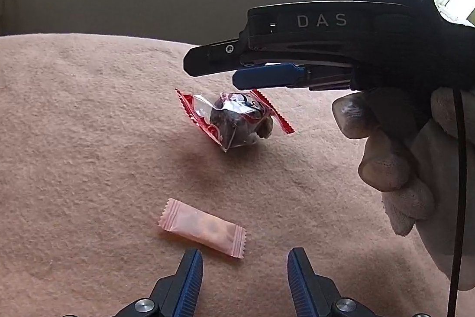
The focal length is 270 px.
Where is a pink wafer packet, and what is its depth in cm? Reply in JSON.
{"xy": [184, 220], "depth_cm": 14.0}
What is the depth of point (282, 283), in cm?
14.5
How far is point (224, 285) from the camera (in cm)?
13.1
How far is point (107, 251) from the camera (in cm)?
11.6
